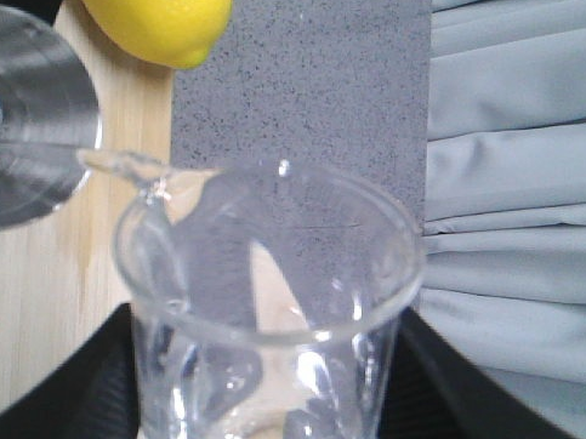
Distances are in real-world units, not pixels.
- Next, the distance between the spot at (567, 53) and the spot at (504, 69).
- Roughly 51 mm in a straight line.
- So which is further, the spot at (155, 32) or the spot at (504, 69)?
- My answer is the spot at (504, 69).
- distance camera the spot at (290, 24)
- Around 412 mm.
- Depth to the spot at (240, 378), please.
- Approximately 96 mm.
